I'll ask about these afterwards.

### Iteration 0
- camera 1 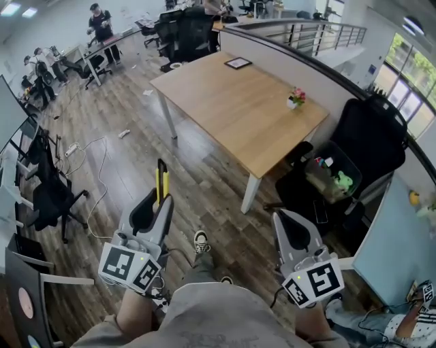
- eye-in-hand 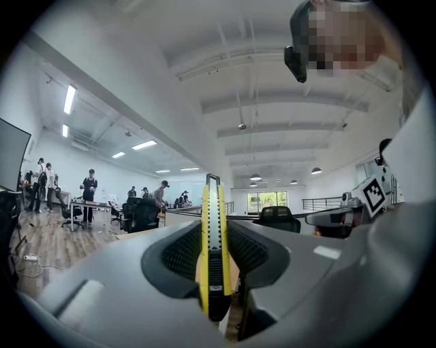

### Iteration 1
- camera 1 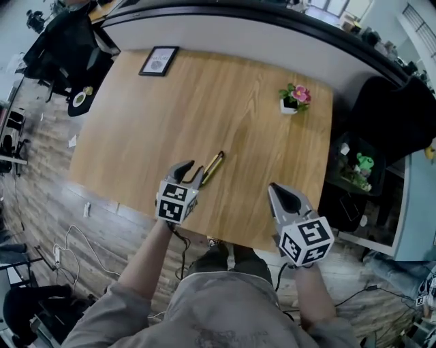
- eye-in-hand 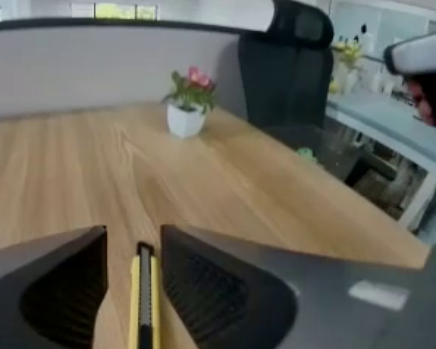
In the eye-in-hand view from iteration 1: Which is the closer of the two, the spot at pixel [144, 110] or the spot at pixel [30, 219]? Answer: spot at pixel [30, 219]
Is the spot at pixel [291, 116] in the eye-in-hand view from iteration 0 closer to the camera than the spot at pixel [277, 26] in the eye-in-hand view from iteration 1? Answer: No
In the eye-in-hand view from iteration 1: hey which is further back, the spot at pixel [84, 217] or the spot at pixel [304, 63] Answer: spot at pixel [304, 63]
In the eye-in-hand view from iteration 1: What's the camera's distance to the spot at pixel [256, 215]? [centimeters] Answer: 37
